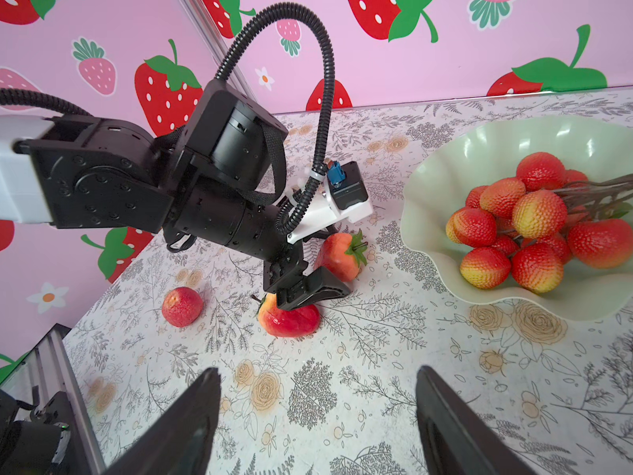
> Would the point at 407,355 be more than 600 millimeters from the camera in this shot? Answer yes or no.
No.
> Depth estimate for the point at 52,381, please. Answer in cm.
48.7 centimeters, roughly.
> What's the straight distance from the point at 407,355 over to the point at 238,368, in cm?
I'd say 21.4 centimeters.
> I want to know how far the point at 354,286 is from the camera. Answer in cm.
About 34.5 centimeters.
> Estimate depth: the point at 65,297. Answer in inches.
I'd estimate 23.9 inches.
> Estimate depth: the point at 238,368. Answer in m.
I'd estimate 0.349 meters.
